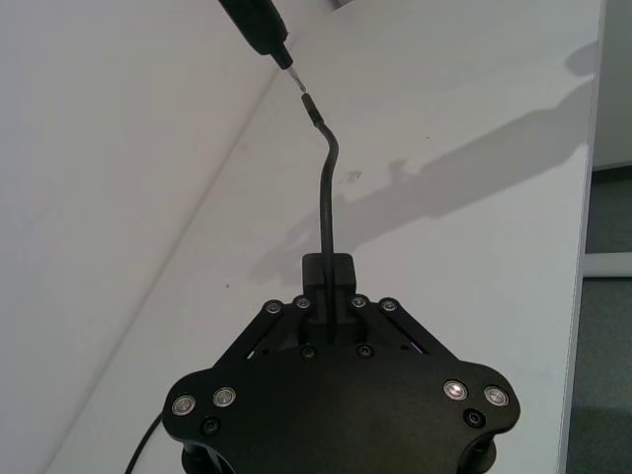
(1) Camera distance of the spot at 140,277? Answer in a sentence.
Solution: Its depth is about 57.6 cm.
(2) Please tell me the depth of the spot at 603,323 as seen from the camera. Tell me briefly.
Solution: Looks like 91.7 cm.
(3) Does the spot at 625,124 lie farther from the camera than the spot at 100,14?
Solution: Yes
